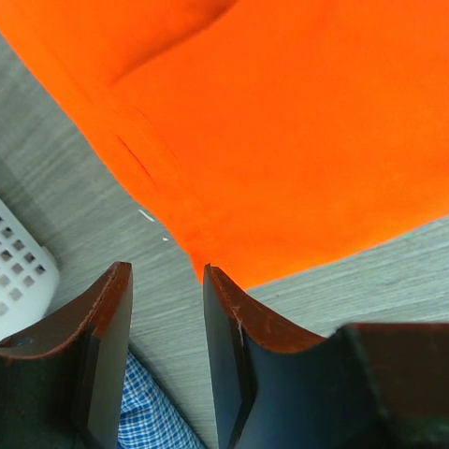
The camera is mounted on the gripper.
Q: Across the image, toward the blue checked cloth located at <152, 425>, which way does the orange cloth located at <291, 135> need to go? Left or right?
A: left
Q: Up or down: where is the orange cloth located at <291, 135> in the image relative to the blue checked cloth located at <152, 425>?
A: up
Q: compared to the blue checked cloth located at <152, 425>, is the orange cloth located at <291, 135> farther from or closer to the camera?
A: closer
